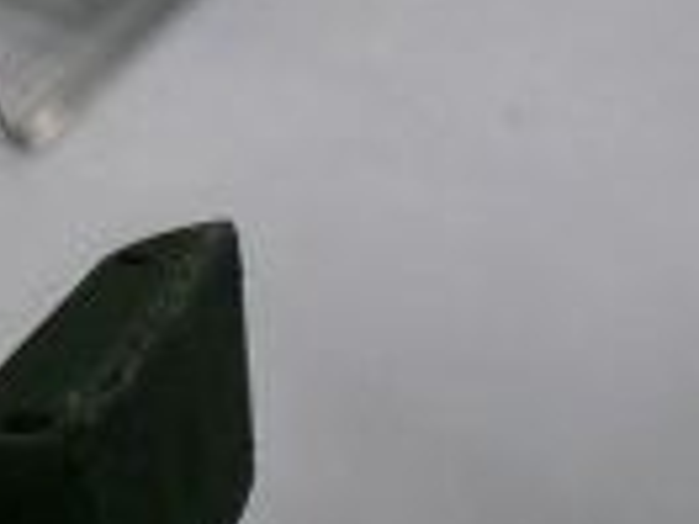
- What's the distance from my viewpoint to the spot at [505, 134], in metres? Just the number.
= 0.182
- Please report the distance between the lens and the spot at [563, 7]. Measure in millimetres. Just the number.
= 199
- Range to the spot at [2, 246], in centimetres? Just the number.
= 18.2
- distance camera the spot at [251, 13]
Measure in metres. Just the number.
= 0.209
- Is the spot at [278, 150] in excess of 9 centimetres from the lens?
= yes
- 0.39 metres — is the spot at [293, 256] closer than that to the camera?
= yes
